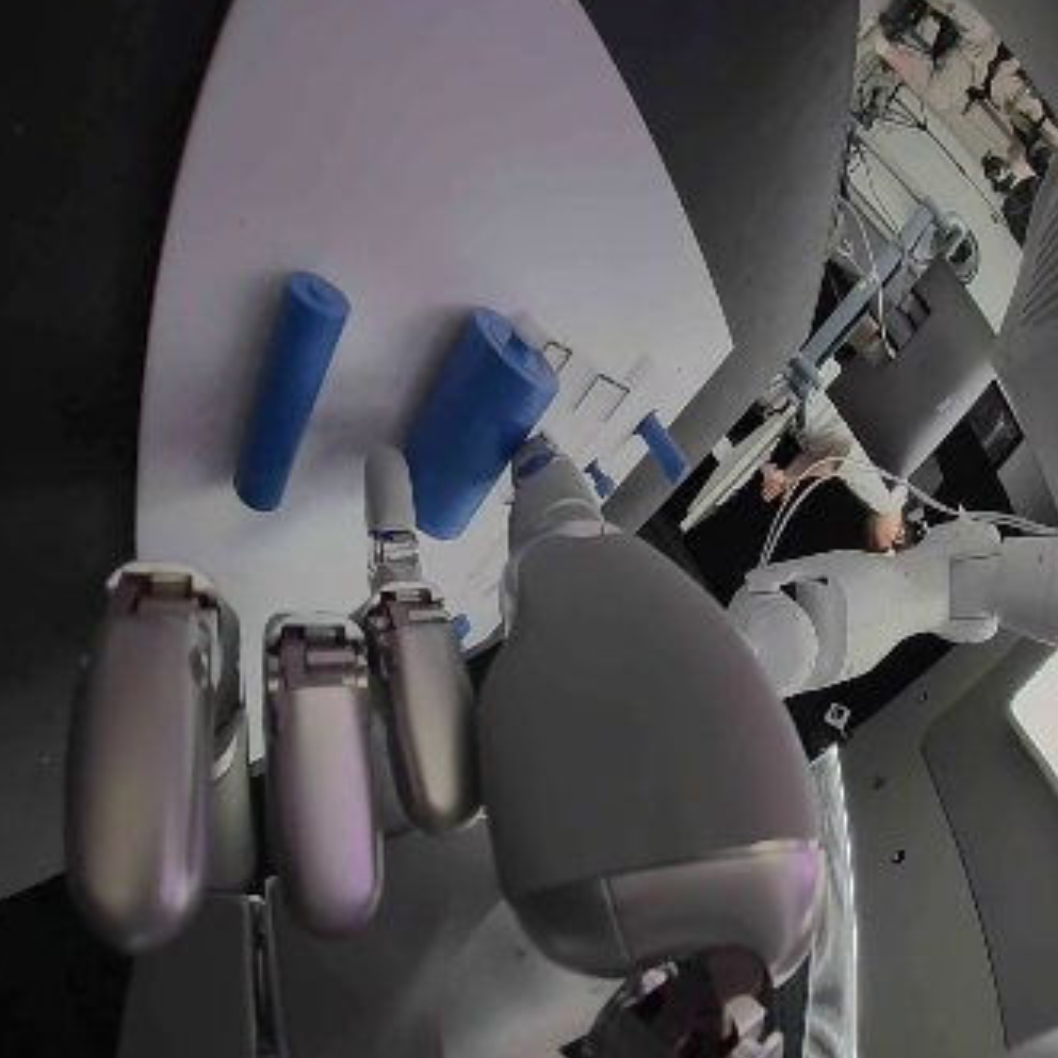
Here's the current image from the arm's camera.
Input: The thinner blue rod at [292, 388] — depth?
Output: 8.3 cm
